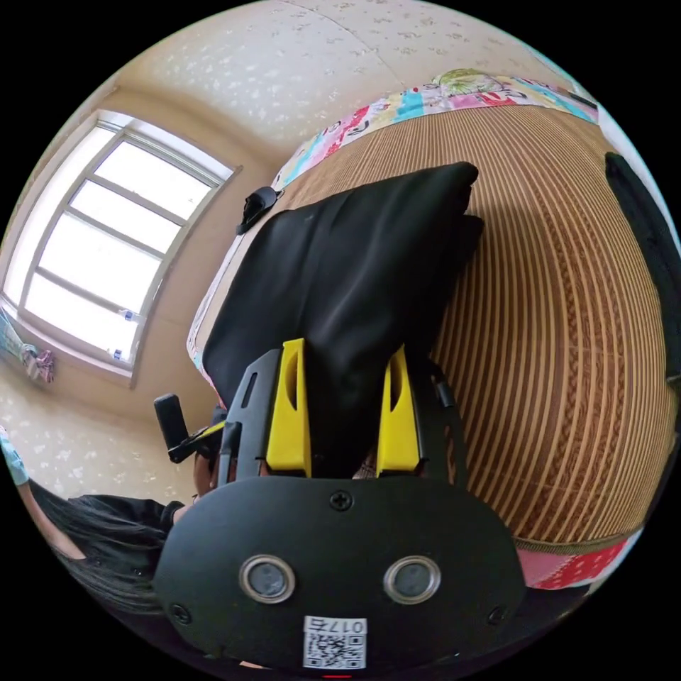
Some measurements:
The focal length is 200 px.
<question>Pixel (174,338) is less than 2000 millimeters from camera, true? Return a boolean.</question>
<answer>true</answer>
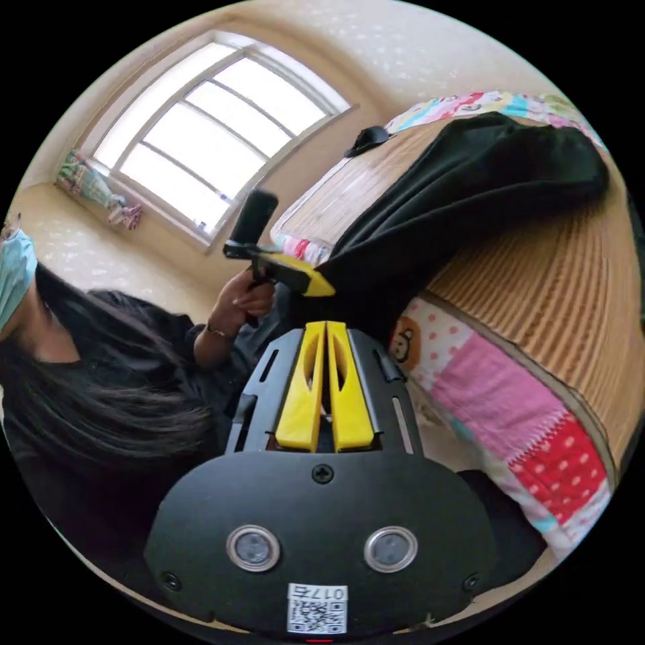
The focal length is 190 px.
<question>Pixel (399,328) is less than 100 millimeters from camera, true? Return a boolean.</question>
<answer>false</answer>
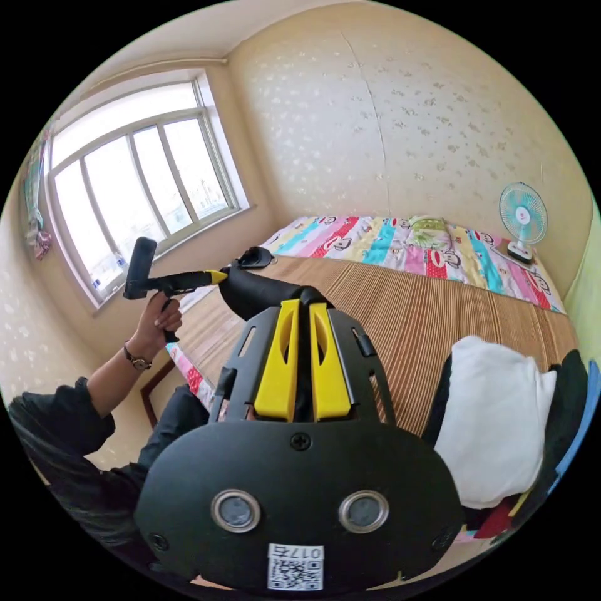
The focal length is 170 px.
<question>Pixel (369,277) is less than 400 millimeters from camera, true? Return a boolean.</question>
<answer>false</answer>
